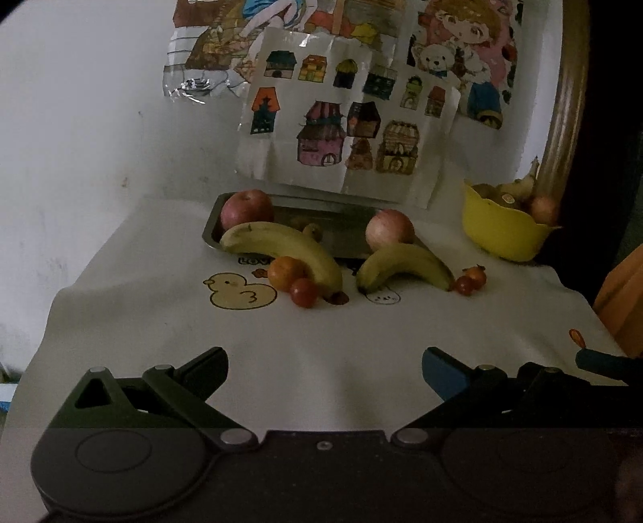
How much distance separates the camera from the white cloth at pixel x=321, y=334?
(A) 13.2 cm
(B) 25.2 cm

B

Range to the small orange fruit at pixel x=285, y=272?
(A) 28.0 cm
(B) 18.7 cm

A

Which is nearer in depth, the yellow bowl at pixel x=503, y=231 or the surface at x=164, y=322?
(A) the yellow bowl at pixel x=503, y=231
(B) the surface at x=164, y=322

B

